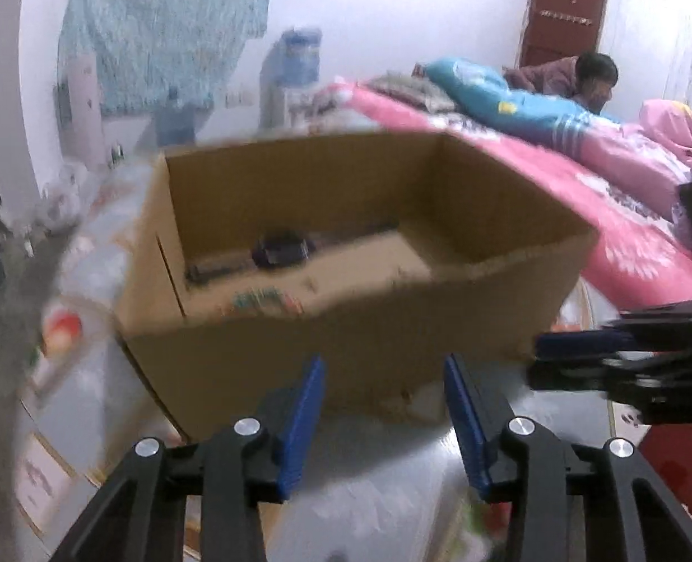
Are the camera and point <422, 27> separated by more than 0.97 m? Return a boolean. true
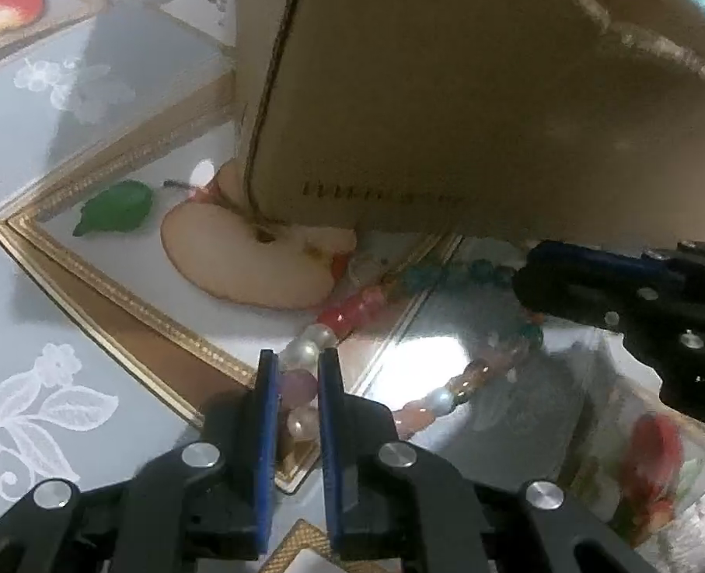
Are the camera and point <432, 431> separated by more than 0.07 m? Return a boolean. true
